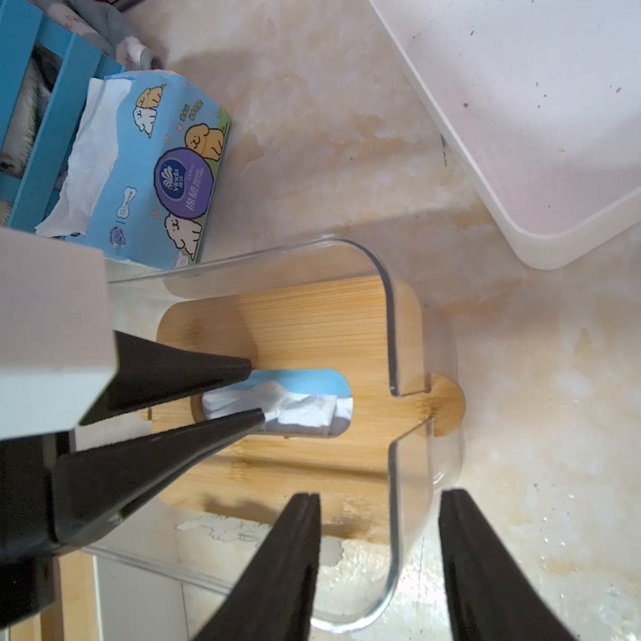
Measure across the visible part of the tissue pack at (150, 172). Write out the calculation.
True size ≈ 13.4 cm
Edge pixels: (128, 260), (175, 73)
Apparent size = √((175 - 128)² + (260 - 73)²) = 193 px
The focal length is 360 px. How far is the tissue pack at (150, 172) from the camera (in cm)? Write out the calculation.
Depth = focal length × true size / apparent size = 360 × 13.4 / 193 = 25.0 cm
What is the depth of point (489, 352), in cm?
20.3
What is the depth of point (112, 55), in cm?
36.7
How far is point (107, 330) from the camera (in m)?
0.074
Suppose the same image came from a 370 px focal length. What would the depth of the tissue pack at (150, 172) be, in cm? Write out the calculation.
Depth = focal length × true size / apparent size = 370 × 13.4 / 193 = 25.7 cm
